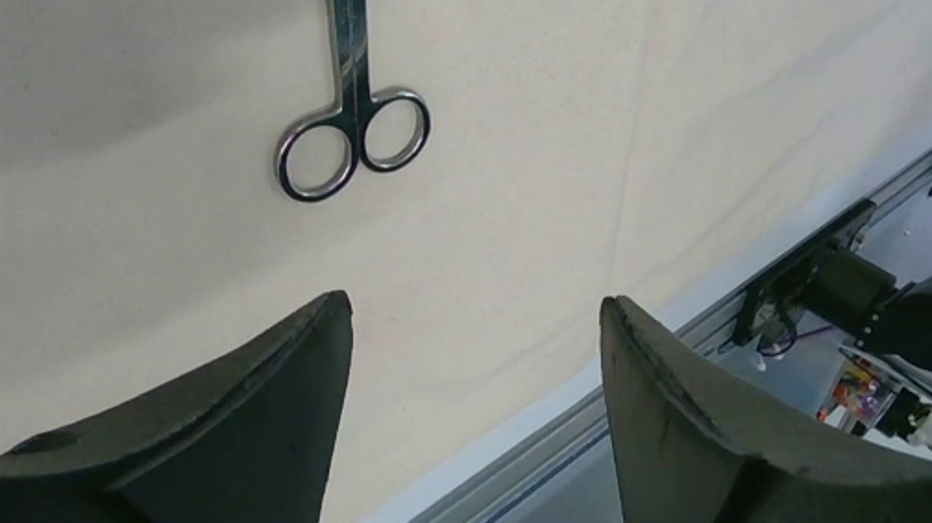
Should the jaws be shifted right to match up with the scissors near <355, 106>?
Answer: Nope.
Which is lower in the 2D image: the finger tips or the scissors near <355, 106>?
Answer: The finger tips are lower in the 2D image.
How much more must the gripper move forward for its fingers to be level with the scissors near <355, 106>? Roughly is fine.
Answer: Around 8cm forward.
